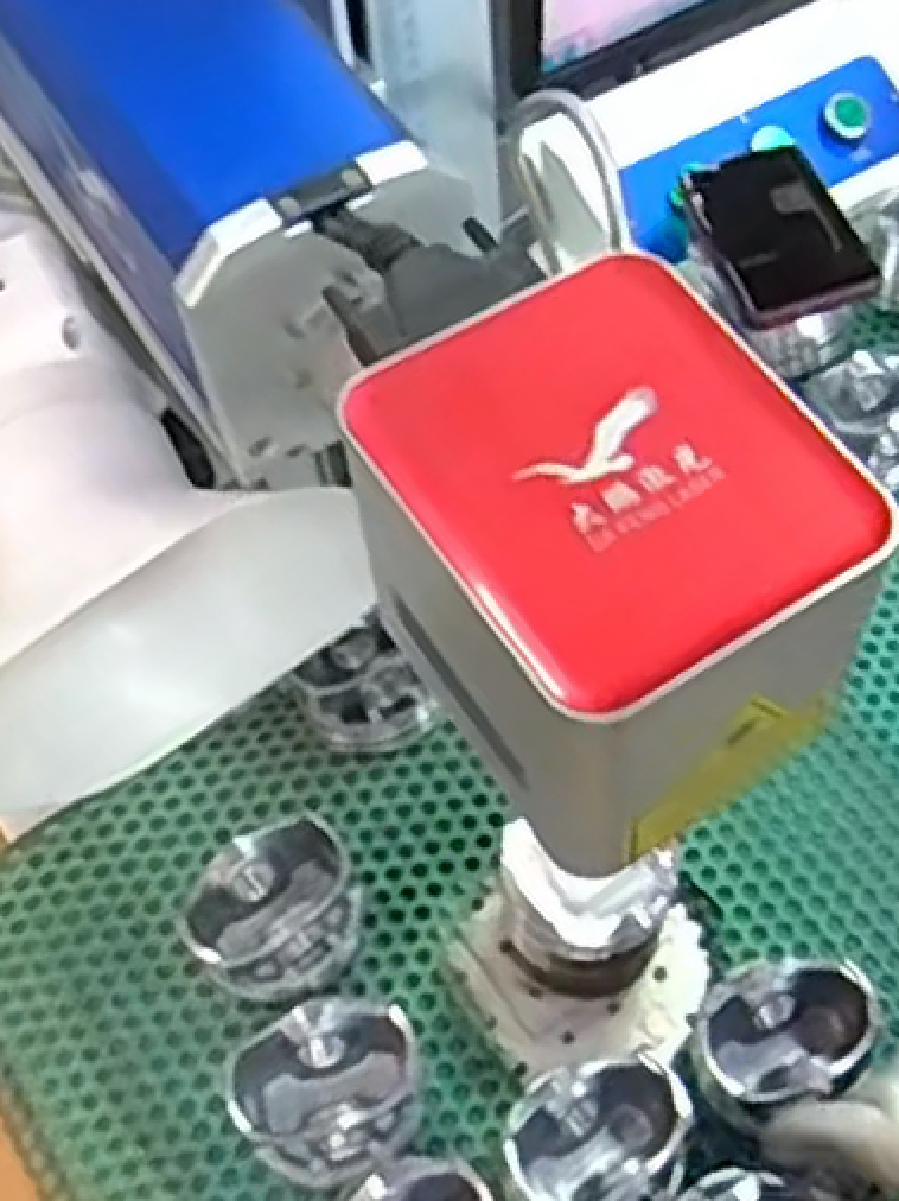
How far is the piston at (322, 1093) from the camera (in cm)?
61.6
